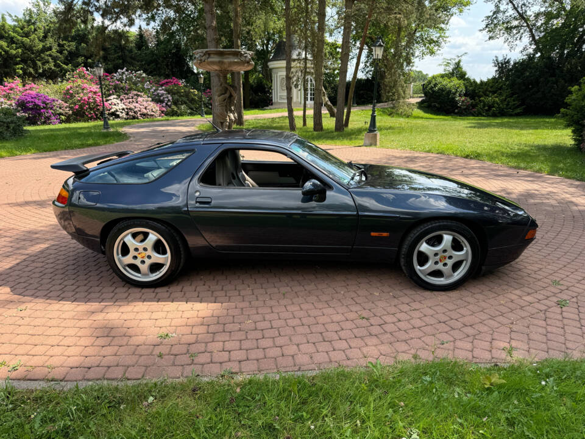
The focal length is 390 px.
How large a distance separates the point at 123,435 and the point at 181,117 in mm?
29415

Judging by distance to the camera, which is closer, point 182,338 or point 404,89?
point 182,338

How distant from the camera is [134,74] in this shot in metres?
30.6

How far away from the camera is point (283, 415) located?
2328 millimetres

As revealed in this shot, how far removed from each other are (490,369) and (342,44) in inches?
703

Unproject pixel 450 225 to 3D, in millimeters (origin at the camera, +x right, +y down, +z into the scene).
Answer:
(1488, 55, 3676)

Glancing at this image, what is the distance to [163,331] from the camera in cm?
325

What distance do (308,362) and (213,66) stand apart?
9.23 m

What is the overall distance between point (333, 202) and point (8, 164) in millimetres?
11546

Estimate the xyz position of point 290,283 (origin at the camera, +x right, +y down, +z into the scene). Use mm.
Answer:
(-22, 669, 4090)

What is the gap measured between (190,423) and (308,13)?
19820 mm

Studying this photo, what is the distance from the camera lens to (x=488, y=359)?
290 cm

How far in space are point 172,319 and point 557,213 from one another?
6559 millimetres

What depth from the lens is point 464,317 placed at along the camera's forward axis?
11.3ft

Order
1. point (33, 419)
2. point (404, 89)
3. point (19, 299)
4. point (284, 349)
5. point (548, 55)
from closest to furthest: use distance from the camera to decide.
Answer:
point (33, 419) → point (284, 349) → point (19, 299) → point (404, 89) → point (548, 55)

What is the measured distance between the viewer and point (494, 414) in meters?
2.35

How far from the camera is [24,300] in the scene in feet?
12.3

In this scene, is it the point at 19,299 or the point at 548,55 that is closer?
the point at 19,299

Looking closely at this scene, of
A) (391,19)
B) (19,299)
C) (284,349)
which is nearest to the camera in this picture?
(284,349)

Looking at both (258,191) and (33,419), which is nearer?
(33,419)

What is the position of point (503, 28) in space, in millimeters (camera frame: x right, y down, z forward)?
(20480, -18529, 37750)

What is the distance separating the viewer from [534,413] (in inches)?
91.8

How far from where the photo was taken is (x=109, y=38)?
65.0 feet
